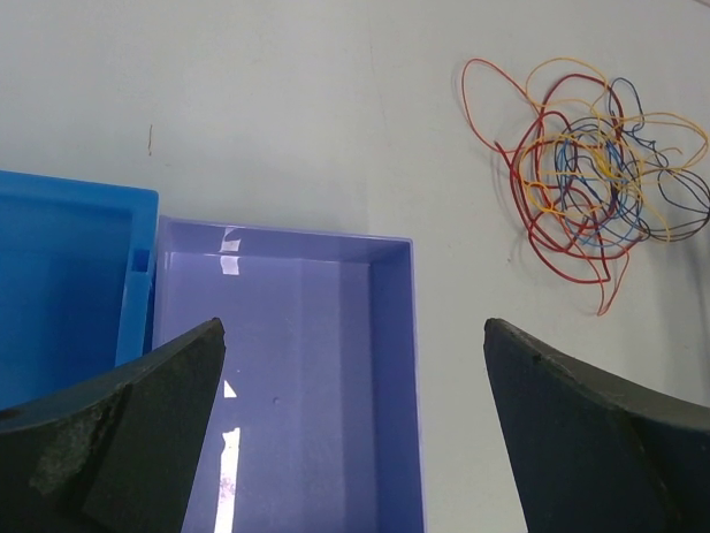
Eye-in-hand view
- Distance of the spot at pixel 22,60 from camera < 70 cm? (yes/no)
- Yes
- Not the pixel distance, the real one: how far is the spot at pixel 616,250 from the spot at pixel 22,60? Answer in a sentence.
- The distance from the spot at pixel 616,250 to the spot at pixel 22,60 is 57.7 cm.
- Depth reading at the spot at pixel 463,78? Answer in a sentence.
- The spot at pixel 463,78 appears at a camera distance of 46.5 cm.
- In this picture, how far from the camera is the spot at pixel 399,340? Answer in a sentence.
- The depth of the spot at pixel 399,340 is 32.6 cm.
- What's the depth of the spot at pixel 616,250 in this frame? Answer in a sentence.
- The camera is separated from the spot at pixel 616,250 by 50.8 cm.
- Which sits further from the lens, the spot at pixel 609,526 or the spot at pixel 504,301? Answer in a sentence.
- Between the spot at pixel 504,301 and the spot at pixel 609,526, the one lying at greater depth is the spot at pixel 504,301.
